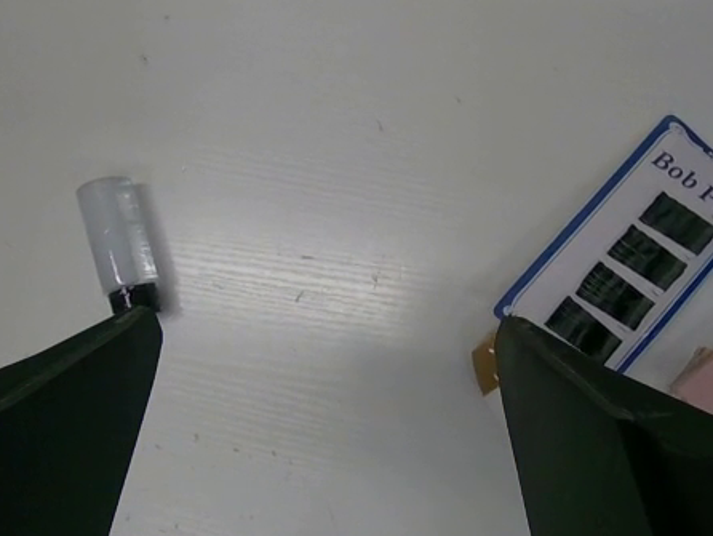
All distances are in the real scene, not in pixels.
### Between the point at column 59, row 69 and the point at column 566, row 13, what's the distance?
around 0.34 m

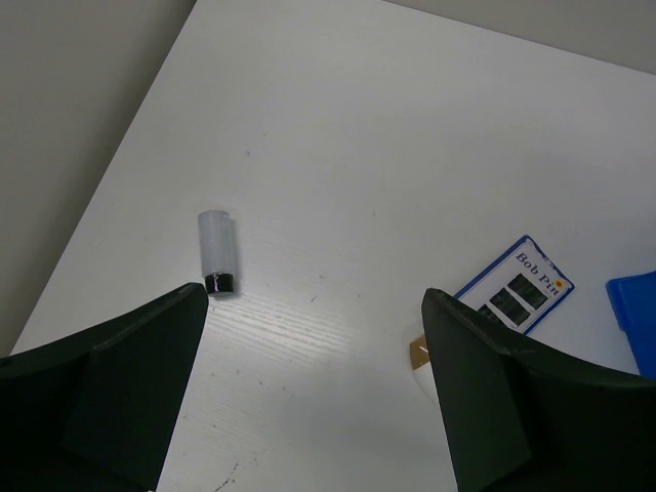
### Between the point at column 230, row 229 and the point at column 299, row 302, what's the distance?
around 0.11 m

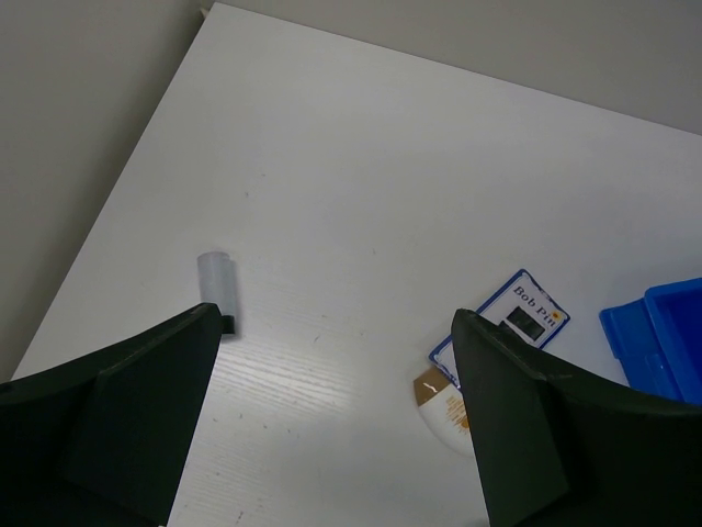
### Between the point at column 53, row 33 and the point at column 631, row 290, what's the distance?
around 0.69 m

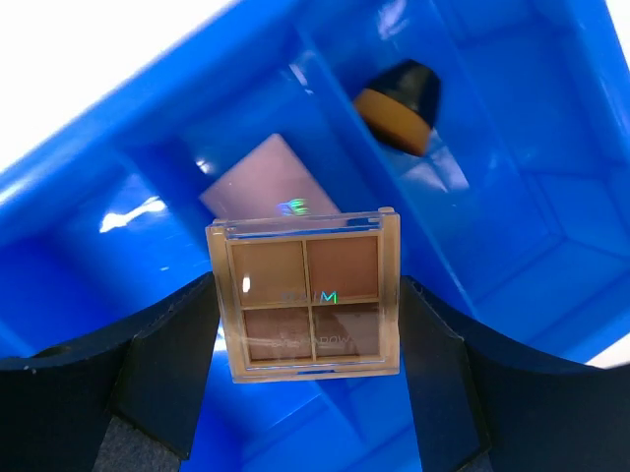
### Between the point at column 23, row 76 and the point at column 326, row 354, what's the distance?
around 0.19 m

